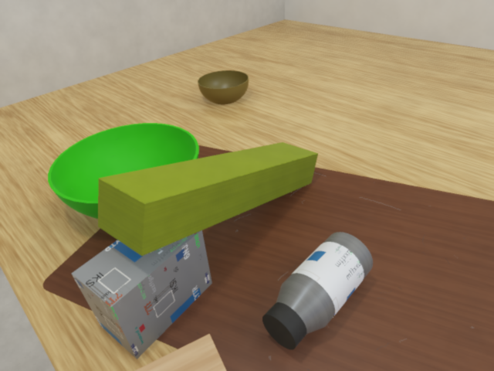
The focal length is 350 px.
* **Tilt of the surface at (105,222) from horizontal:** 70 deg
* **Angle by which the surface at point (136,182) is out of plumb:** 70 deg
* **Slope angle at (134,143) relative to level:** 63 deg
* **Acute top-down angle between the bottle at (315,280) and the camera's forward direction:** 46 deg
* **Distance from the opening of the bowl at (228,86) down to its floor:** 34mm
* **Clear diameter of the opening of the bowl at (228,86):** 87mm
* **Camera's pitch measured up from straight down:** 53 deg
